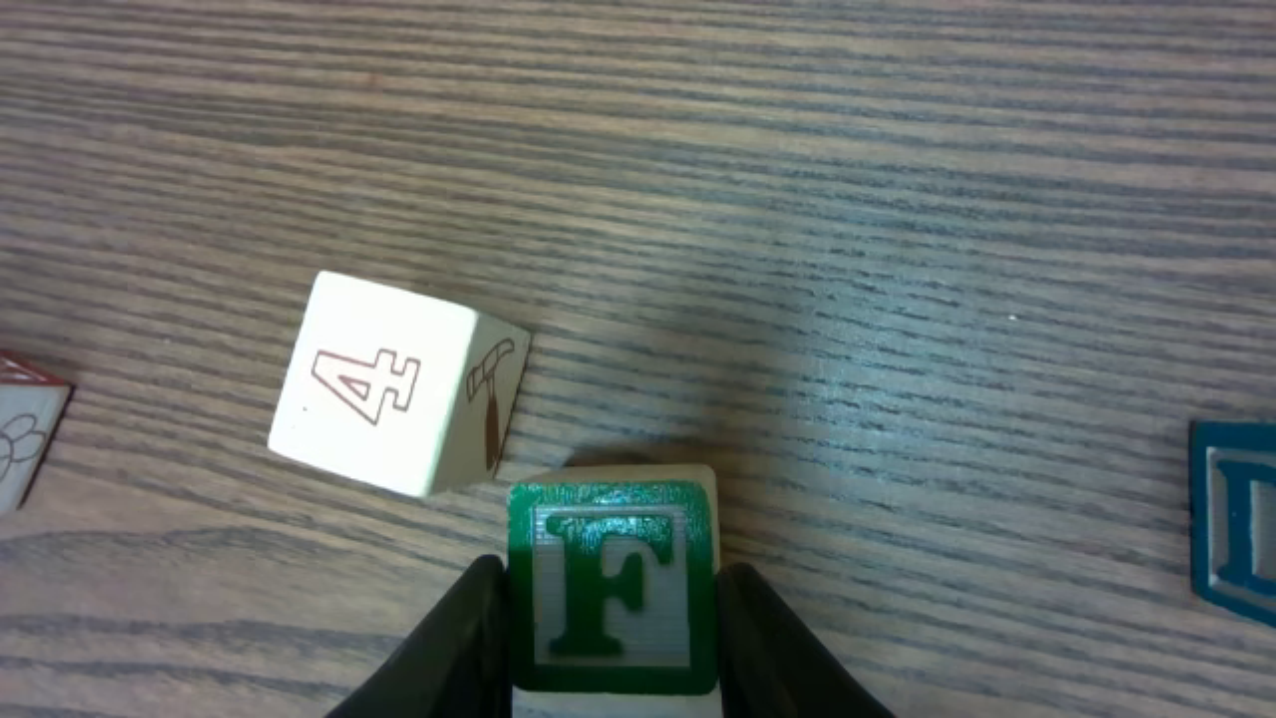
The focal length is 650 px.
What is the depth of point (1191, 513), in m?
0.11
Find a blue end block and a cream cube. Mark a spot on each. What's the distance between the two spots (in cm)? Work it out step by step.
Blue end block: pixel (1233, 447), depth: about 10.1 cm
Cream cube: pixel (405, 369), depth: about 10.1 cm
Gap in the image plane: about 13.1 cm
Depth gap = 10.1 - 10.1 = 0.0 cm
Distance = sqrt(gap in the image plane^2 + depth gap^2) = sqrt(13.1^2 + 0.0^2) = 13.1 cm
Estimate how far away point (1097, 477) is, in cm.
11.3
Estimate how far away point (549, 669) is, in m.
0.09
